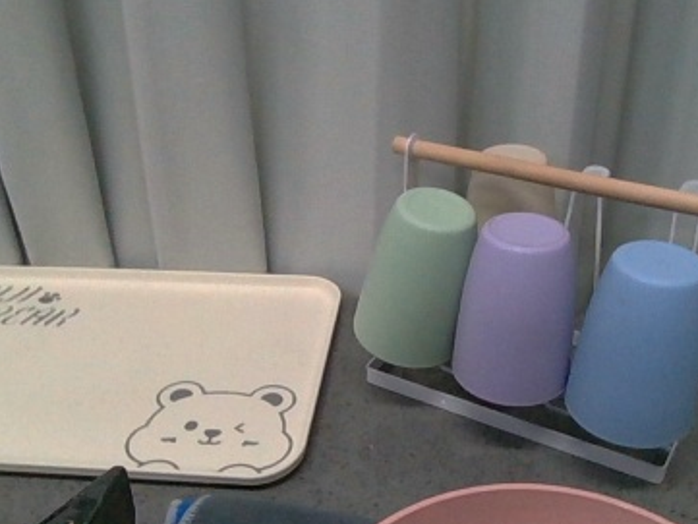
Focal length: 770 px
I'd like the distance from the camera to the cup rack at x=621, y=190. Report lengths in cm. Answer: 49.7 cm
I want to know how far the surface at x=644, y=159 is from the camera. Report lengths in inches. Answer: 26.3 in
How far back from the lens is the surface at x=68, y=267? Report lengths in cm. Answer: 74.7 cm
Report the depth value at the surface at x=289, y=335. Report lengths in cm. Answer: 65.6 cm
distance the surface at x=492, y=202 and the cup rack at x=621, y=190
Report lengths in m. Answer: 0.104 m
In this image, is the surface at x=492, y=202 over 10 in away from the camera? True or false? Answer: True
